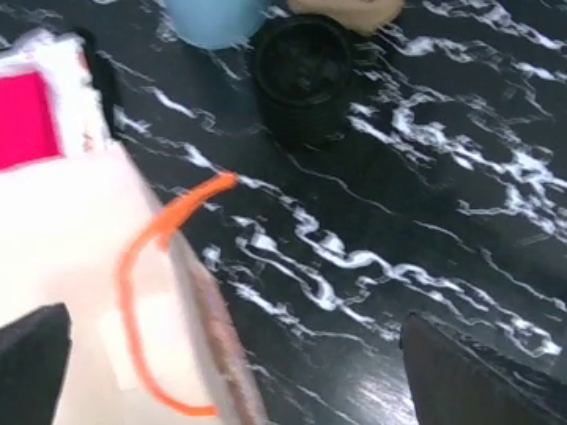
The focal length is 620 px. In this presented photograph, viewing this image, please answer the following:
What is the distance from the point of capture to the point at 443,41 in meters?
0.612

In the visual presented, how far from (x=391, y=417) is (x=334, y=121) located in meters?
0.256

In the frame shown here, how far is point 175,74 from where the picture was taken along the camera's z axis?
0.632 meters

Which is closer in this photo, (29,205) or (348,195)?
(29,205)

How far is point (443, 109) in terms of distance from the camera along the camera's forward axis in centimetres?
58.7

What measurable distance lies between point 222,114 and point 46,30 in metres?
0.205

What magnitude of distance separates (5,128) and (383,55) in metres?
0.368

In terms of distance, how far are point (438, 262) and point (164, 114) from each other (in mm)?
300

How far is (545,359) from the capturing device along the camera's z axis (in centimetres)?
50.2

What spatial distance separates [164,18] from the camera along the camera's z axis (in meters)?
0.657

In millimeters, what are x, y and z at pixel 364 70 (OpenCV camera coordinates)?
(78, -138, 610)

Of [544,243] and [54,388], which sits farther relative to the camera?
[544,243]

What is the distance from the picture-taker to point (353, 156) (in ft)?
1.902

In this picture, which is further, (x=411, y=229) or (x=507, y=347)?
(x=411, y=229)

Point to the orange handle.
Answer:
(126, 288)

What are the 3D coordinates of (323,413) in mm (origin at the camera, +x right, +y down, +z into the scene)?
(33, 166, 502)

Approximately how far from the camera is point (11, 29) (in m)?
0.675

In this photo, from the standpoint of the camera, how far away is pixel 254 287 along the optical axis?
1.789 feet
